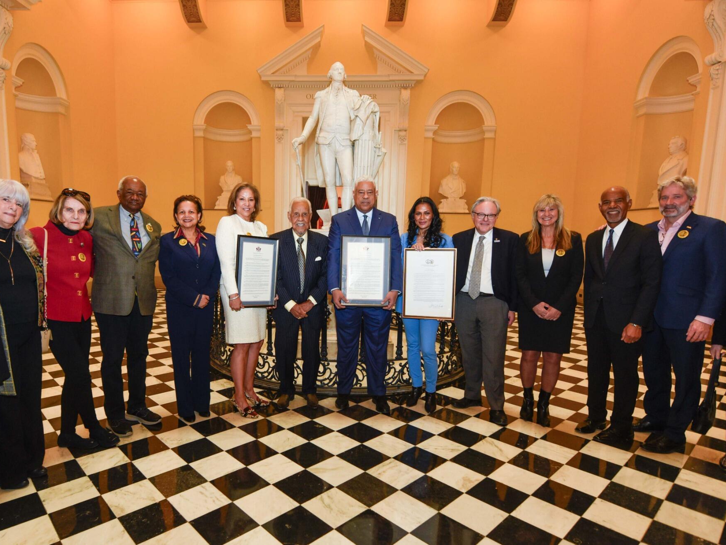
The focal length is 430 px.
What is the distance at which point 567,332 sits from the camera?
10.2ft

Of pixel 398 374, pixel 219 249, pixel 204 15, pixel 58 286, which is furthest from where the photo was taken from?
pixel 204 15

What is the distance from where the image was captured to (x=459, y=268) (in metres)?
3.35

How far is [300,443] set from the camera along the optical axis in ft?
9.55

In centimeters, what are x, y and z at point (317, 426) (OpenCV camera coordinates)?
(-34, 115, 318)

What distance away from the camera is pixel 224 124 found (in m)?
10.4

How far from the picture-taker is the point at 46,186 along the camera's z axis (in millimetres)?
7754

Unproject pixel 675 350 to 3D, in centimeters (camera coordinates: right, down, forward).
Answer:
(205, 51, 286)

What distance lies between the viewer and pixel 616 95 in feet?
27.7

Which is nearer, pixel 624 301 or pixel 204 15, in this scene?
pixel 624 301

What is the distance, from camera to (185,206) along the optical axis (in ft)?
9.60

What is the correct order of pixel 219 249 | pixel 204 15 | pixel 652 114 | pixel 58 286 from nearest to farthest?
pixel 58 286 → pixel 219 249 → pixel 652 114 → pixel 204 15

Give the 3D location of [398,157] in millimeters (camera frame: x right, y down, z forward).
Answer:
(781, -2572, 9664)

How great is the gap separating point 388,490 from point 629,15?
9.50 metres

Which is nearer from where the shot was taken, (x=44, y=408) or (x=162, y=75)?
(x=44, y=408)

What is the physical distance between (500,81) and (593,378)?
27.2 ft

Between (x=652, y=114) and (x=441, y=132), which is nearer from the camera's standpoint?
(x=652, y=114)

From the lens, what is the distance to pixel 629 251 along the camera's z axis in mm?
2849

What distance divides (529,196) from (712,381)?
25.1 feet

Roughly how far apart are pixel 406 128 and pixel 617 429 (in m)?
7.79

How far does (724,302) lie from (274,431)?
10.1ft

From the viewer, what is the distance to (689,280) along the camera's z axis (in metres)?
2.80

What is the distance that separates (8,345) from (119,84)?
9.65 m
